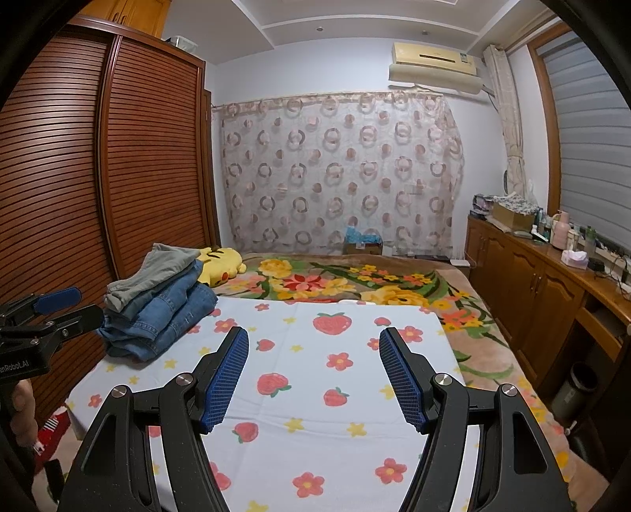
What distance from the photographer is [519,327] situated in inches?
41.16

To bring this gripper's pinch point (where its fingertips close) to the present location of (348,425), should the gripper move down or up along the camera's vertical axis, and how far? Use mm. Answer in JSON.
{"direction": "down", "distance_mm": 175}

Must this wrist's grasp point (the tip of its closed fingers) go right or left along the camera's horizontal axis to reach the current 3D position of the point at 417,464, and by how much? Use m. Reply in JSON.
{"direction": "right", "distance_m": 0.128}

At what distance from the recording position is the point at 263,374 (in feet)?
1.272

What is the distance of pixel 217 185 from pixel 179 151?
3.925ft

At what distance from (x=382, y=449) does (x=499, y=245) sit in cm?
169.1

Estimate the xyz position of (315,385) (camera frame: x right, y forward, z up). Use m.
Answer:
(0.005, 0.364, -0.183)

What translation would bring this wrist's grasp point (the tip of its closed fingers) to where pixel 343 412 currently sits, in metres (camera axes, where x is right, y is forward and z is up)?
(0.043, 0.181, -0.166)

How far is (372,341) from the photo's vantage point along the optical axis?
1.504ft

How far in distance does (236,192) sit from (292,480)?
7.700 ft

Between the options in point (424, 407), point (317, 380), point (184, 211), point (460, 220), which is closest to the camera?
point (424, 407)

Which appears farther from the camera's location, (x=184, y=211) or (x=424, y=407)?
(x=184, y=211)

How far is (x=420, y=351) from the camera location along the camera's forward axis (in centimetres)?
41.4

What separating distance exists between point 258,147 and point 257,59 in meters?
0.993

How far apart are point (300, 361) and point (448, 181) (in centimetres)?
202.1

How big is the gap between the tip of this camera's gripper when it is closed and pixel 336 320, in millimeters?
411

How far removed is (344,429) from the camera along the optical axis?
284 millimetres

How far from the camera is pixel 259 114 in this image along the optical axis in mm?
1912

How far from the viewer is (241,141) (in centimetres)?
202.9

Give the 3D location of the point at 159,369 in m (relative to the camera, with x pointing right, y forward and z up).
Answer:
(-0.288, 0.380, -0.189)

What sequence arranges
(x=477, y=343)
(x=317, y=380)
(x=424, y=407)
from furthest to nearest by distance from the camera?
(x=477, y=343) > (x=317, y=380) > (x=424, y=407)

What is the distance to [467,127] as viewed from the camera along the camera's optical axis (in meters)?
1.579

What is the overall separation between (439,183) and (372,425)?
6.738ft

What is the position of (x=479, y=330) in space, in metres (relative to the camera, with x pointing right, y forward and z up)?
(0.683, 0.832, -0.249)

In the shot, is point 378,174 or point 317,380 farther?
point 378,174

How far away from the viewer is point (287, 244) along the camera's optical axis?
232.7cm
